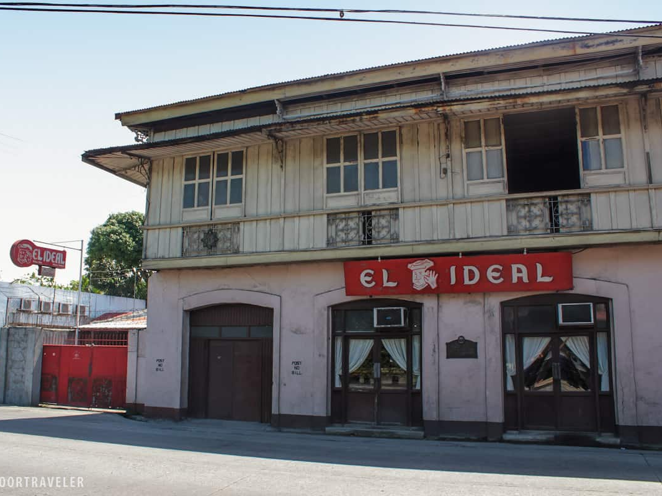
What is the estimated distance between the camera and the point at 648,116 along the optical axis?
38.1ft

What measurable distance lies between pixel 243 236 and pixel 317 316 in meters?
2.79

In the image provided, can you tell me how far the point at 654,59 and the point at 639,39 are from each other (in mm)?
620

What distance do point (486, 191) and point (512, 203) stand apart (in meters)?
0.60

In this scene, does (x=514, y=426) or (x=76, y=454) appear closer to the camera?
(x=76, y=454)

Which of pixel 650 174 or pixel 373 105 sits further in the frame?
pixel 373 105

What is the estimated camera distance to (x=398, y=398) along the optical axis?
41.5 ft

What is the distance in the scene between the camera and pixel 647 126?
11.5m

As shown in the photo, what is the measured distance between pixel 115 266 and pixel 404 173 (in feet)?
125

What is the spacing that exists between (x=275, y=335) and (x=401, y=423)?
3574 millimetres

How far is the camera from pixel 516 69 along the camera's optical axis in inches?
515

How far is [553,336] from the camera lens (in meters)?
11.8

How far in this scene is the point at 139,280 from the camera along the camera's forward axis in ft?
160

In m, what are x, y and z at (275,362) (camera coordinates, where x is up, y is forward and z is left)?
(-2.73, 13.58, 1.34)

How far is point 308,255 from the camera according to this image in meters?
13.3

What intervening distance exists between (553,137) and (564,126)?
2.15ft

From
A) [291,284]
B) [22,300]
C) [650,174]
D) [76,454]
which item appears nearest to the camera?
[76,454]

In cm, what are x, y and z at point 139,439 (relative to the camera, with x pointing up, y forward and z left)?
(-383, 1125, 382)

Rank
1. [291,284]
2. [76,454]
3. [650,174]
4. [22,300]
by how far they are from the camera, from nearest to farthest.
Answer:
[76,454] < [650,174] < [291,284] < [22,300]

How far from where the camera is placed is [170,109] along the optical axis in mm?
15861

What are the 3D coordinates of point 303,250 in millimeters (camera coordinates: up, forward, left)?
(-65, 13331, 657)

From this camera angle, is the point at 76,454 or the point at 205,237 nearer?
the point at 76,454

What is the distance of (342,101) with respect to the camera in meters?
14.4
